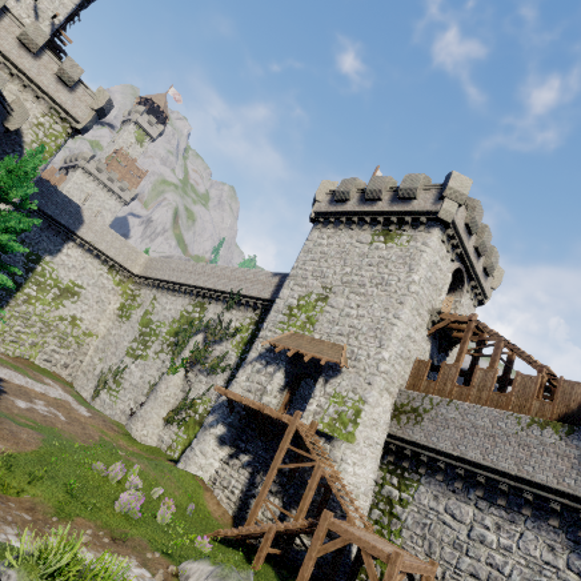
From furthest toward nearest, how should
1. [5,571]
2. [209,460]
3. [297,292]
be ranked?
[297,292], [209,460], [5,571]

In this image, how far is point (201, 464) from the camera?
82.8ft

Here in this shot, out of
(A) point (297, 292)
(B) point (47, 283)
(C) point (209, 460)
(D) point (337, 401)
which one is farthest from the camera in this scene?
(B) point (47, 283)

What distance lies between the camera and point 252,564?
56.2 ft

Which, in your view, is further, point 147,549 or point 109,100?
point 109,100

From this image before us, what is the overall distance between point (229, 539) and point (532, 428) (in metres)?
14.4

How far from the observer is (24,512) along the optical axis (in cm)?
1306

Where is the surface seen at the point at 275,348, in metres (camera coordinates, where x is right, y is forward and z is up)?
(-0.95, 27.53, -3.73)

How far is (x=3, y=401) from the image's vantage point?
2509 centimetres

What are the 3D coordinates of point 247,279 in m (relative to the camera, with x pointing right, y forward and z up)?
(-3.70, 36.98, 0.99)

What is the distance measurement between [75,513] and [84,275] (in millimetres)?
34669

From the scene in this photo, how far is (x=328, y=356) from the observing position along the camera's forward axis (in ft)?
78.9

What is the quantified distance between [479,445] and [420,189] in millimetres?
15507

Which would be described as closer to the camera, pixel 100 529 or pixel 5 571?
pixel 5 571

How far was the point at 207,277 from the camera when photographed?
4037cm

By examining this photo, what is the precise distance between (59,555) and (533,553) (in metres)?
16.3

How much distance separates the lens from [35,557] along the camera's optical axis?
7825 mm

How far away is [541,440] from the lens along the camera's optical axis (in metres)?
17.3

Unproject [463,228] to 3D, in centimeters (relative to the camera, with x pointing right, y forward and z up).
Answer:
(1096, 2688, 393)

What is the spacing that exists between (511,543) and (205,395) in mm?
22157

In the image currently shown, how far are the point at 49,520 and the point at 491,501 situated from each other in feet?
54.8

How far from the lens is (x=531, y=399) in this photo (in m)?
19.1

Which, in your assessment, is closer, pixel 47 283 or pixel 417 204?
pixel 417 204
